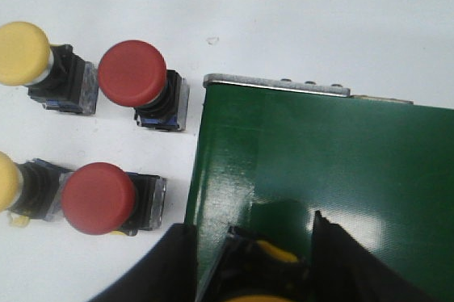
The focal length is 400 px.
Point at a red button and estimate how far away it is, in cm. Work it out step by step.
Position in the image: (132, 67)
Endpoints: (98, 73), (166, 73)
Size in the image = 166 − 98 = 68 px
Physical size ≈ 3.7 cm
Depth = focal length × physical size / size in the image = 400 × 3.7 / 68 = 21.8 cm
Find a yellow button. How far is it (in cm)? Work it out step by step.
Position in the image: (21, 44)
Endpoints: (21, 22), (21, 84)
Size in the image = 84 − 22 = 62 px
Physical size ≈ 3.5 cm
Depth = focal length × physical size / size in the image = 400 × 3.5 / 62 = 22.6 cm
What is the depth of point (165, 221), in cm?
27.8
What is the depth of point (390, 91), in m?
0.280
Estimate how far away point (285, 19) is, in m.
0.295
